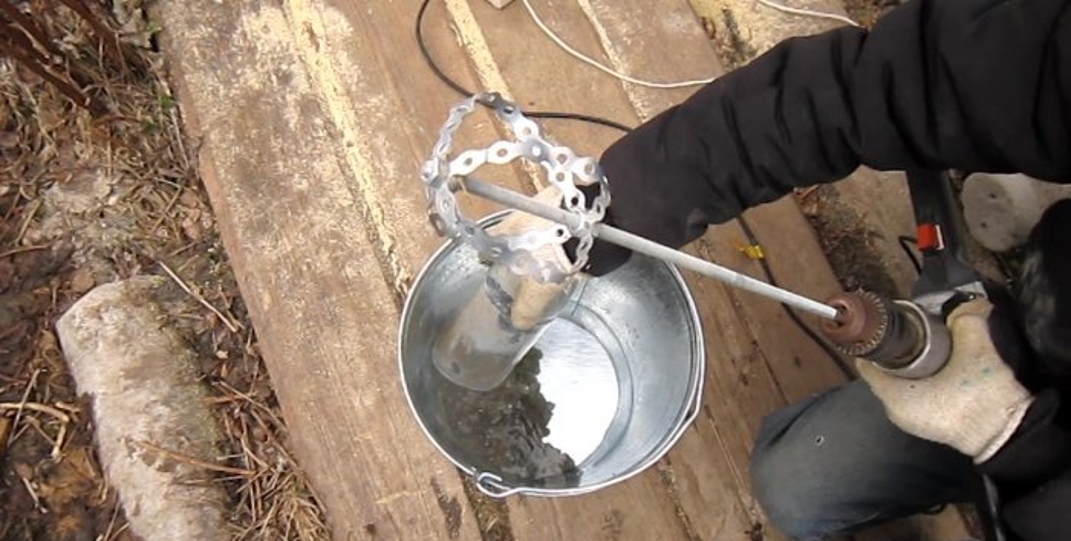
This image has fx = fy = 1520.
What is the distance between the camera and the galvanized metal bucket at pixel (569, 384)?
The galvanized metal bucket at pixel (569, 384) sits about 158.2 centimeters away.
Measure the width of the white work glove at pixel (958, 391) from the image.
11.0 centimeters or so.
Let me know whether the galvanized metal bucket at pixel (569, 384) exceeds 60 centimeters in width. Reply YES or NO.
NO.
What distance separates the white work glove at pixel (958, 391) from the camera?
Approximately 121.5 centimeters.
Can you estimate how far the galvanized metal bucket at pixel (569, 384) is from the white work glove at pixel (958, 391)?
I'd say 47.5 centimeters.
